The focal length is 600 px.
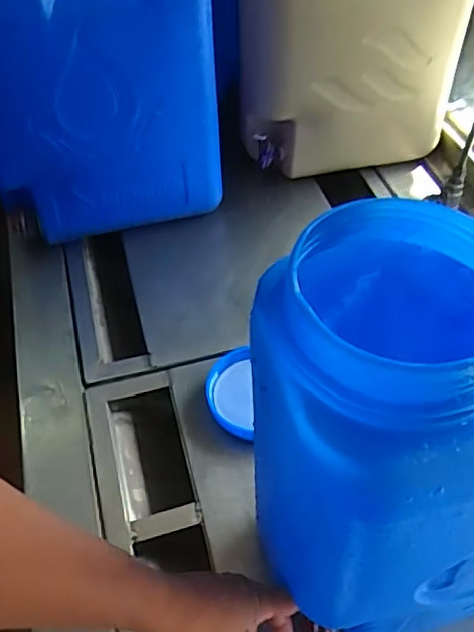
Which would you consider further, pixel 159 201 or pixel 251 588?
pixel 159 201

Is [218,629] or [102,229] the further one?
[102,229]

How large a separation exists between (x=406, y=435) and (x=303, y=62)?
0.689m

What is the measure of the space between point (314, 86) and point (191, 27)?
19.5cm

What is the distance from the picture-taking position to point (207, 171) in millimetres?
817

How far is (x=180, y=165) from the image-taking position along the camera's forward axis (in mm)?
792

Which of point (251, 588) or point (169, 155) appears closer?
point (251, 588)

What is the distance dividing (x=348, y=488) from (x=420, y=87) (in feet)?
2.372

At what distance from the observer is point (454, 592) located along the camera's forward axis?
0.398m

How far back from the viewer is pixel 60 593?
0.377 meters

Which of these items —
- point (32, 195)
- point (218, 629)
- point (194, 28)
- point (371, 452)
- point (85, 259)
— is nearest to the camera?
point (371, 452)

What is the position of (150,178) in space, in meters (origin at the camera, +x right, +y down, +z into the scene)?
(-0.111, -0.175, 0.792)

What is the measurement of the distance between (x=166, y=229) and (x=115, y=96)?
25.1cm

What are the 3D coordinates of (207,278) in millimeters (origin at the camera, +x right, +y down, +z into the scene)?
(-41, -51, 855)

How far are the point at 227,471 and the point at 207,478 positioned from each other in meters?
0.025

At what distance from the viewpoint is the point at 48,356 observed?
2.517 feet

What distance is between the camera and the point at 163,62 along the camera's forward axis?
71.5 cm

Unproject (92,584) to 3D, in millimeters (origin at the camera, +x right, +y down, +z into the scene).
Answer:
(-95, 176, 389)

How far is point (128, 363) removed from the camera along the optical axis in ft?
2.441

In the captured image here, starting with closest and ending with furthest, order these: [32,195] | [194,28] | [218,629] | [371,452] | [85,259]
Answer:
[371,452], [218,629], [194,28], [32,195], [85,259]

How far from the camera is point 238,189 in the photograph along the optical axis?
1.010 metres

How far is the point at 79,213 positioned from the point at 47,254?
3.52 inches

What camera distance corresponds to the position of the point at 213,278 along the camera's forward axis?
2.799 ft
